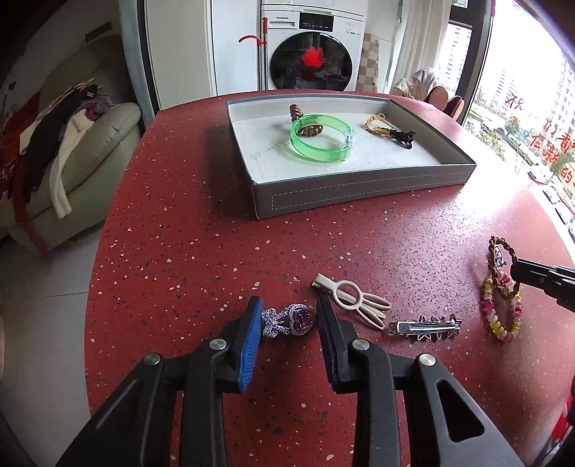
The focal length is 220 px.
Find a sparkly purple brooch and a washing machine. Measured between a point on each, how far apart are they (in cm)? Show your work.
Sparkly purple brooch: at (296, 320), depth ≈ 12.3 cm
Washing machine: at (298, 59), depth ≈ 91.1 cm
Difference in the image plane ≈ 108.4 cm
Depth difference = 91.1 − 12.3 = 78.8 cm
Straight-line distance = √(difference in the image plane² + depth difference²) = √(108.4² + 78.8²) = 134.0 cm
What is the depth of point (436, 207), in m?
0.194
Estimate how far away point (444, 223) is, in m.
0.181
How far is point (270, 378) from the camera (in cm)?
10.8
